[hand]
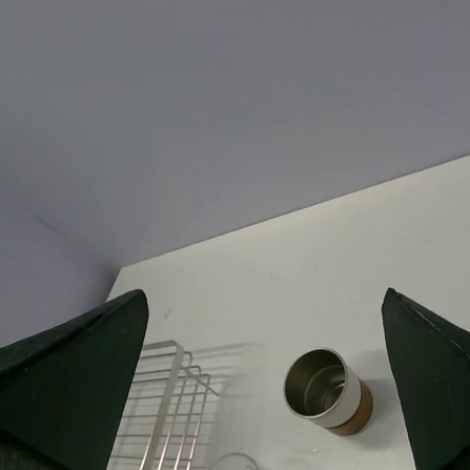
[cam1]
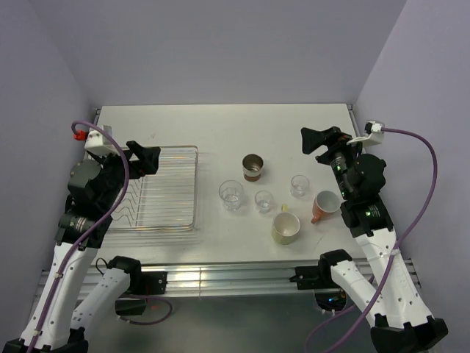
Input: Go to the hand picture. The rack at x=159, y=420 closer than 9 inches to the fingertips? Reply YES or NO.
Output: NO.
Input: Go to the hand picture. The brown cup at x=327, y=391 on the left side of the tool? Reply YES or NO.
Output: NO.
